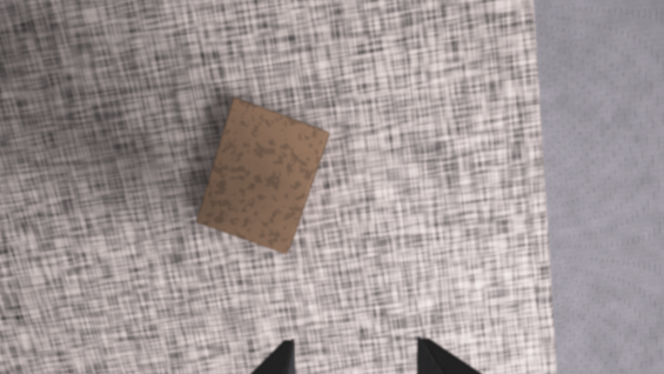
how far in front of the tool tip is the box seen at [261, 175], along the approach
In m, please. Answer in a sentence.

For the fingertips to be even with the box seen at [261, 175], the arm must advance 0.093 meters.

What's the horizontal offset of the box seen at [261, 175] from the tool tip in this view? In m, please. Answer in a sentence.

The sideways correction needed to align the end effector with the box seen at [261, 175] is 0.043 meters to the left.

Given the gripper's current pointing direction, how far ahead of the fingertips is the point at [52, 93]? In m, please. Answer in a sentence.

The point at [52, 93] lies ahead of the gripper tips, along the gripper axis, by 0.120 meters.

What's the move from fingertips to the point at [129, 60], per gripper axis? In m, please. Answer in a sentence.

In the tool frame, the point at [129, 60] is offset from the fingertips by 0.117 meters to the left, 0.124 meters up and 0.118 meters forward.

Tell me the sideways offset of the point at [52, 93] relative to the end effector. In m, please. Answer in a sentence.

In the left-right direction, the point at [52, 93] is displaced from the claw by 0.163 meters to the left.

